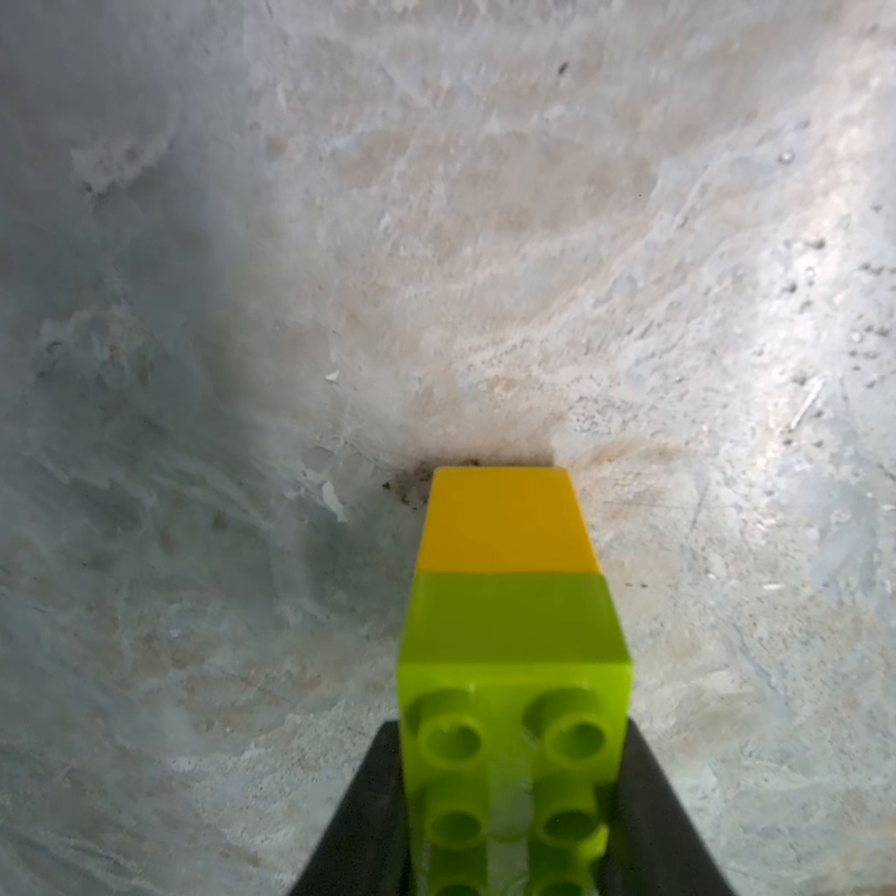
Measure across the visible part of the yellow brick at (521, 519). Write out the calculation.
Physical size ≈ 3.1 cm
Endpoints: (425, 520), (583, 519)
Size in pixels = √((583 - 425)² + (520 - 519)²) = 158 px
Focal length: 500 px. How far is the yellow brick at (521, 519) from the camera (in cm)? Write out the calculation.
Distance from the camera = focal length × physical size / size in pixels = 500 × 3.1 / 158 = 9.8 cm
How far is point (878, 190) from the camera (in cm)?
9.5
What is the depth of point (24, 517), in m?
0.138
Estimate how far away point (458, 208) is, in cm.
10.0
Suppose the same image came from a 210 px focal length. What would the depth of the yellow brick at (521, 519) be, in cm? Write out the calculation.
Distance from the camera = focal length × physical size / size in pixels = 210 × 3.1 / 158 = 4.1 cm
